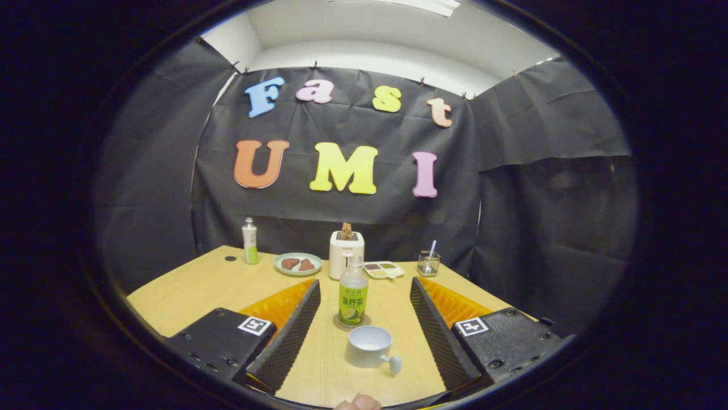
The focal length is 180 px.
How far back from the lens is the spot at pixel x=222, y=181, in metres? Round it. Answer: It's about 0.72 metres away.
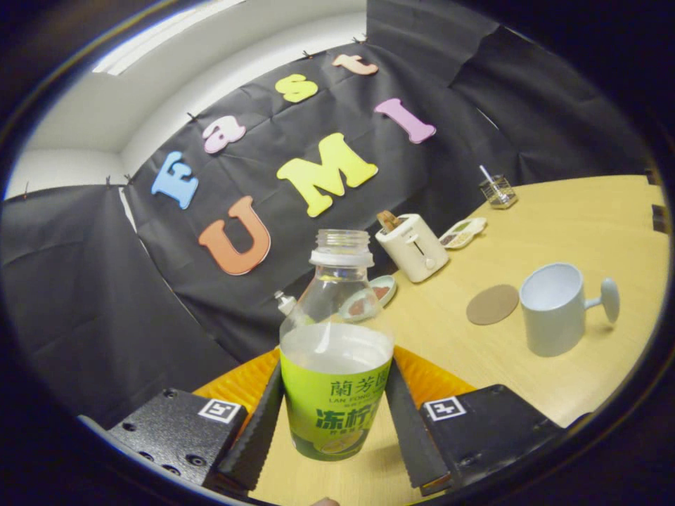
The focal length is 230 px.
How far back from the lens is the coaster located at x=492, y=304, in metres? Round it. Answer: It's about 0.31 metres away.
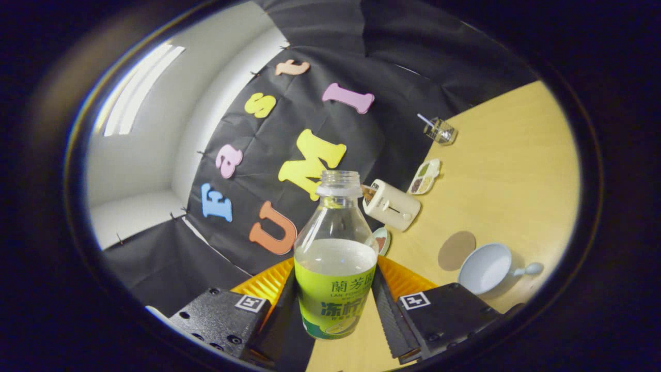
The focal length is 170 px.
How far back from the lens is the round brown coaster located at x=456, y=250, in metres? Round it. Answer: It's about 0.26 metres away.
